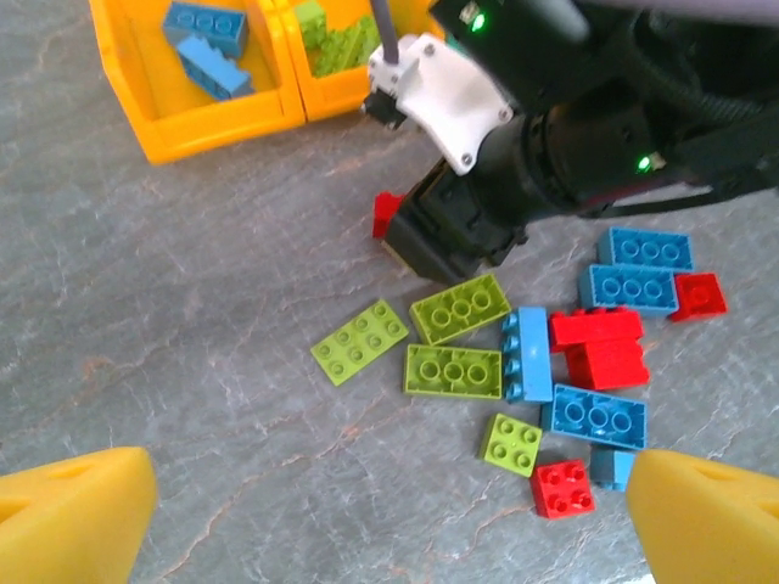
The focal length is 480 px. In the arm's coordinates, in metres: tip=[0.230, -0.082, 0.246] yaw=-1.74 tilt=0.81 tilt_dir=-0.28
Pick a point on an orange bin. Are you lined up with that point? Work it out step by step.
Orange bin: pixel (207, 122)
Where the gripper would land if lowered straight down: (351, 470)
Error right in the picture: about -0.111 m
Error up in the picture: about 0.238 m
Picture right, in the arm's axes = (cos(yaw), sin(yaw)) = (cos(-1.74), sin(-1.74)) = (-0.168, -0.986)
Picture up, in the arm's axes = (-sin(yaw), cos(yaw)) = (0.986, -0.168)
Move = error right * picture right + error up * picture up = -0.111 * (-0.168, -0.986) + 0.238 * (0.986, -0.168) = (0.253, 0.069) m
New position = tip + move = (0.230, -0.082) + (0.253, 0.069) = (0.483, -0.013) m
Distance to move = sqrt(0.253^2 + 0.069^2) = 0.262 m
Lined up (within 0.02 m)? 0.262 >= 0.02, so no
